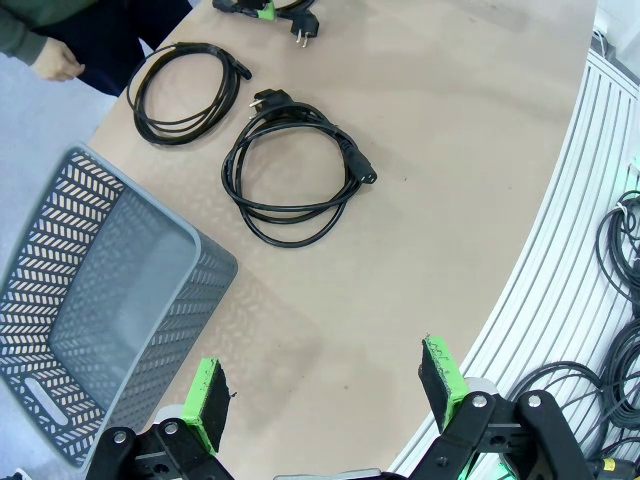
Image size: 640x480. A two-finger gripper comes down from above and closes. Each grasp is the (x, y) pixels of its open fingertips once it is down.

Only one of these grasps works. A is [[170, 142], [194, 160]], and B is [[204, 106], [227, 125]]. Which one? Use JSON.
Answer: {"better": "B", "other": "finger_hits_object"}

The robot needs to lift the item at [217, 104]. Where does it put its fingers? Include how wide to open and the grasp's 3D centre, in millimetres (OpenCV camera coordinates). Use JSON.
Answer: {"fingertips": [[133, 135], [159, 114]], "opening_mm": 47, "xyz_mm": [-230, -170, 445]}

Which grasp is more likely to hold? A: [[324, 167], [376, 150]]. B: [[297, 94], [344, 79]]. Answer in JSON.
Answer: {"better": "A", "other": "misses"}

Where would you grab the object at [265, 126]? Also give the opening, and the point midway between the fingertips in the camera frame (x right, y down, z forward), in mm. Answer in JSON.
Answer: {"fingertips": [[313, 144], [335, 120]], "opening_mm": 41, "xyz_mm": [14, -137, 416]}

